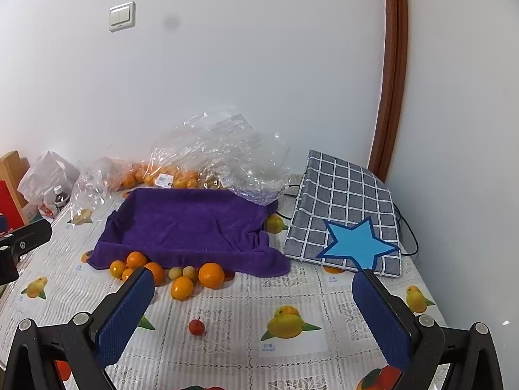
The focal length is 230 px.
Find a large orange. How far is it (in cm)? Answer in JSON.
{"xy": [210, 273], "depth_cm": 35.3}
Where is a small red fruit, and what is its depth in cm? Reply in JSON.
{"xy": [195, 326], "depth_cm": 28.6}
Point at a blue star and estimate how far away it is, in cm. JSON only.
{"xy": [357, 242], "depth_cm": 42.7}
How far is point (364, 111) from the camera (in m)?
0.63
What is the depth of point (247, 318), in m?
0.32
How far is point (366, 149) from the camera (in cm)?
69.9
